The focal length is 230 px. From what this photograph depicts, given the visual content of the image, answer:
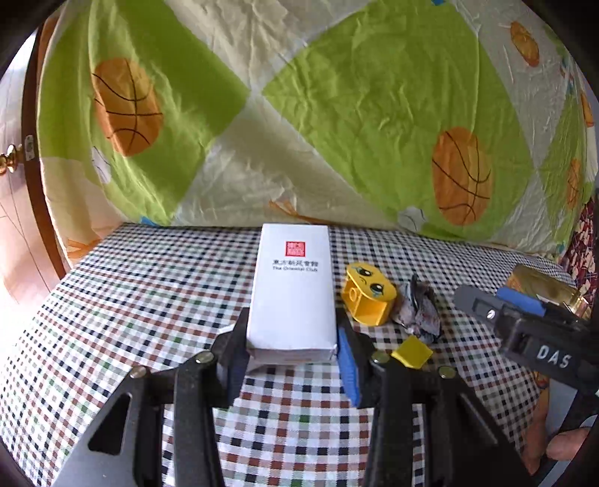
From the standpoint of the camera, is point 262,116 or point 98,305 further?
point 262,116

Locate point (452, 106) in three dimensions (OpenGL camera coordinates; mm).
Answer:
(226, 211, -211)

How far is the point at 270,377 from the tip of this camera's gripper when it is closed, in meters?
0.063

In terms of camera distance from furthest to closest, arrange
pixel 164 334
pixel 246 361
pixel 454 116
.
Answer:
pixel 454 116
pixel 164 334
pixel 246 361

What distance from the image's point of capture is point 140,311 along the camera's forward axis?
19.0 cm

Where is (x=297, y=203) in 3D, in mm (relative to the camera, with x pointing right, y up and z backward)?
(7, 77, -327)

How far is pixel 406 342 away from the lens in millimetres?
152

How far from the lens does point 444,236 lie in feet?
1.179

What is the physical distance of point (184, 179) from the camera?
11.11 inches

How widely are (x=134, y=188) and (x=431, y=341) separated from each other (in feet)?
1.377

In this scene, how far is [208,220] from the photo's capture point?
31.3cm

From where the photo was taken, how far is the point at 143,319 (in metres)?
0.182

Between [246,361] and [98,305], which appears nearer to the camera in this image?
[246,361]

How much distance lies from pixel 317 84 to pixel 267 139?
9.9 cm

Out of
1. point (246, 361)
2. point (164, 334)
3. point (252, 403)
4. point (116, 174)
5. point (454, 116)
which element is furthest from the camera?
point (116, 174)

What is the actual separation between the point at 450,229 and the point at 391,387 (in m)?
0.381

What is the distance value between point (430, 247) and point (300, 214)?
23.0 cm

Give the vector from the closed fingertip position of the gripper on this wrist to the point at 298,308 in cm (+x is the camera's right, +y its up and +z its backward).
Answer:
(0.3, 1.0, 2.6)

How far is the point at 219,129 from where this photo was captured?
0.254 metres

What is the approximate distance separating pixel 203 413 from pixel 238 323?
0.052 m

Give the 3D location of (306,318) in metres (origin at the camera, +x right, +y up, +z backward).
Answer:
(0.006, -0.028, -0.102)

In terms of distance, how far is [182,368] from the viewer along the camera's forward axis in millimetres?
67

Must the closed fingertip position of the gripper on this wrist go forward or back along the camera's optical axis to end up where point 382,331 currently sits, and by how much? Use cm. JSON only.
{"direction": "forward", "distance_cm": 6.5}

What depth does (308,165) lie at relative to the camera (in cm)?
29.6

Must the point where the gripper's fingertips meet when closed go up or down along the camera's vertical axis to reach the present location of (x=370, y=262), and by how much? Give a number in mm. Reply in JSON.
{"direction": "up", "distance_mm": 26}

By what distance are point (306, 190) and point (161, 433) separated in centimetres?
31.4

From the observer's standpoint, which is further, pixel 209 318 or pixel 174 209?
pixel 174 209
